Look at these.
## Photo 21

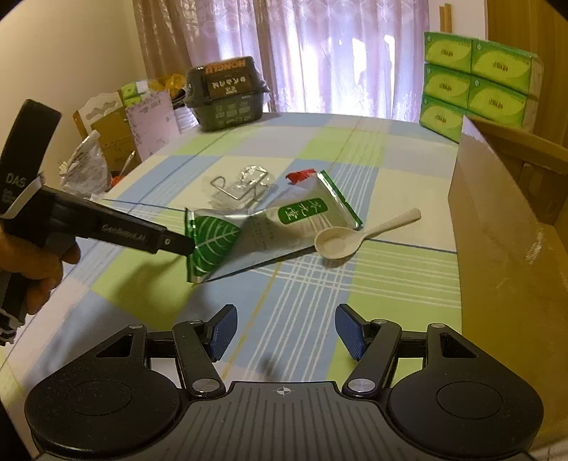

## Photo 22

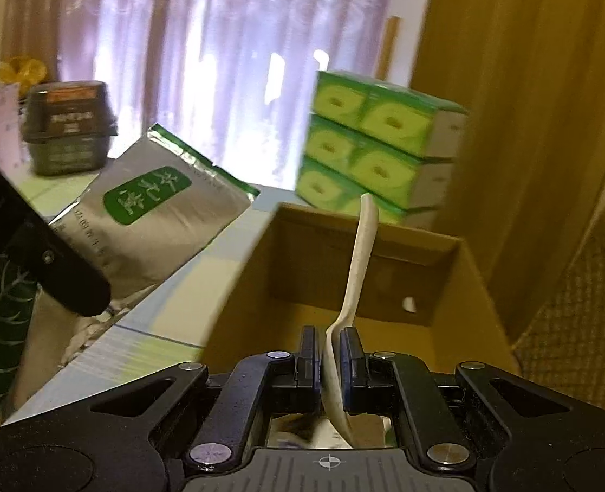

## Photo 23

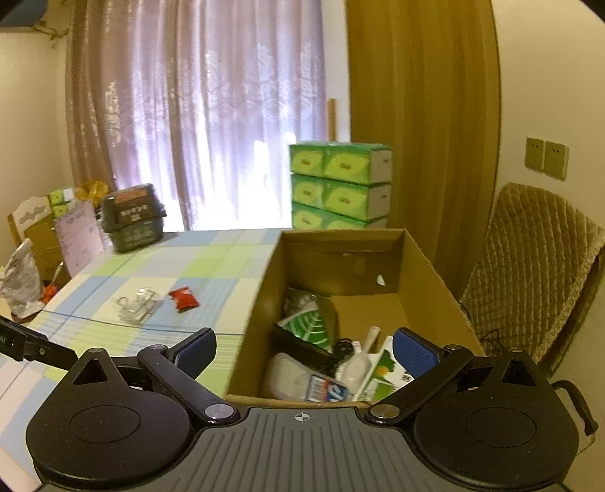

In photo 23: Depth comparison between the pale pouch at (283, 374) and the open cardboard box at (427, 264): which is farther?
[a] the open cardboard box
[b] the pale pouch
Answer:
a
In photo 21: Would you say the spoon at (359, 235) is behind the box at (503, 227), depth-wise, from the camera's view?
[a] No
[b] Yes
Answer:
b
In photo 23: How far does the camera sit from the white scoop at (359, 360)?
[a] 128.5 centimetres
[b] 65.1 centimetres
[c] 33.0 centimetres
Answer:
c
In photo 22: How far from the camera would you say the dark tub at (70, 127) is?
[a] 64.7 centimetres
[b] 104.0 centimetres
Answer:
a
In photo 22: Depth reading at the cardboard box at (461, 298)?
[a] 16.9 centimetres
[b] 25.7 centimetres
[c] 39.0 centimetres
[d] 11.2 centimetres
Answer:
c
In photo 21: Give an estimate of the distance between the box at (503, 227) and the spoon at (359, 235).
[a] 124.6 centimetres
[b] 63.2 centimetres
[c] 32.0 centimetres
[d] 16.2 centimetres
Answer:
d
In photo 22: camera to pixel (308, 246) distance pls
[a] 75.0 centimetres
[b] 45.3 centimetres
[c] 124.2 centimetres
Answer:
b
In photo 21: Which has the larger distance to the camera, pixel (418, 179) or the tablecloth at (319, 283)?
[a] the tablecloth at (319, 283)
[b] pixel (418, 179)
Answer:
b
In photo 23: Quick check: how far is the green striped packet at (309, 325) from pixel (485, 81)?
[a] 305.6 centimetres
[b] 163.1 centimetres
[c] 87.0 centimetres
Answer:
c
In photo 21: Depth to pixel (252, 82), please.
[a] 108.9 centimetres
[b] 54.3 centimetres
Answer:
b
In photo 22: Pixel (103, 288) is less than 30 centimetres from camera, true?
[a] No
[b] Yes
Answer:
b
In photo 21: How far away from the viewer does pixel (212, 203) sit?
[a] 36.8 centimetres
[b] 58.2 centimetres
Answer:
a
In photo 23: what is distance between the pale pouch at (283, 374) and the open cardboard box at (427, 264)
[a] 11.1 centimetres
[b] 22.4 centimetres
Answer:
b
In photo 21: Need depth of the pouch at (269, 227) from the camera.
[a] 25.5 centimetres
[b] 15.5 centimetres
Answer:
a
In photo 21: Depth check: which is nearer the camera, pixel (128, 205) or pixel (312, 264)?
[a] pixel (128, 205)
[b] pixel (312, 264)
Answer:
b
